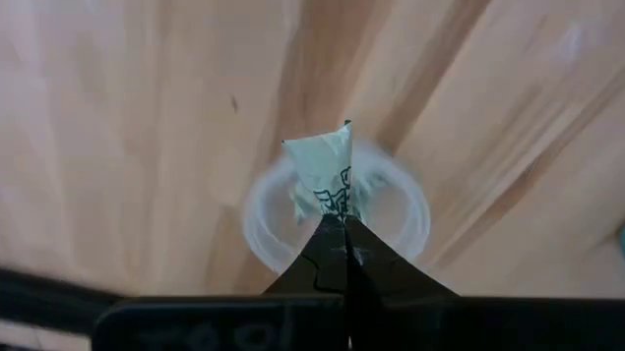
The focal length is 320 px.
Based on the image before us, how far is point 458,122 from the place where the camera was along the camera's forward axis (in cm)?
19.7

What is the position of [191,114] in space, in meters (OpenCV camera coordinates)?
(-0.077, -0.039, 0.203)

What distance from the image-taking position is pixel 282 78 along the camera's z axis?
186 millimetres

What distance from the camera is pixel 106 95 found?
0.20 m

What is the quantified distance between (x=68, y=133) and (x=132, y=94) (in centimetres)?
6.1

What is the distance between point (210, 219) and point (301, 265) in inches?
7.99

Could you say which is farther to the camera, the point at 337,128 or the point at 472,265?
the point at 472,265

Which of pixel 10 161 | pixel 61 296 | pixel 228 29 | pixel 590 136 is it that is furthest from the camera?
pixel 61 296

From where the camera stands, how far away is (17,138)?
21.9 cm

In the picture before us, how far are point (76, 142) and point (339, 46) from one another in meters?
0.19

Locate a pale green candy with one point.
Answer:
(326, 174)

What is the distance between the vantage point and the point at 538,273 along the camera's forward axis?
10.87 inches

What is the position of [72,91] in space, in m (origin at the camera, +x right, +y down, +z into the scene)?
(-0.149, -0.052, 0.197)

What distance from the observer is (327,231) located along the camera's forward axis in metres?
0.09

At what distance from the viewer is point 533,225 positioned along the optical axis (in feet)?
0.80

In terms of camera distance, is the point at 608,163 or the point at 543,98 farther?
the point at 608,163

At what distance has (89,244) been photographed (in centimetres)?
28.1
